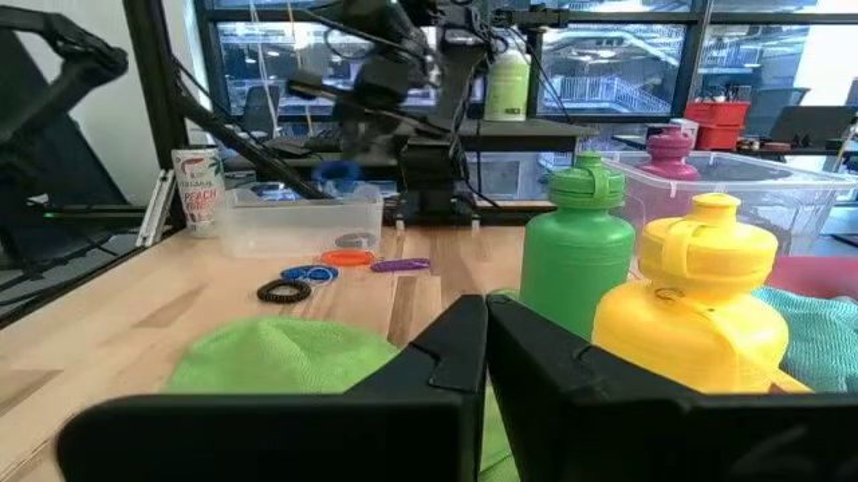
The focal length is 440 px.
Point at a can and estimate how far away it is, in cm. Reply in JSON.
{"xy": [197, 192], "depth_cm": 62.9}
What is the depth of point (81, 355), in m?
0.360
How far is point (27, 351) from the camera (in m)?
0.365
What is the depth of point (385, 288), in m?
0.488
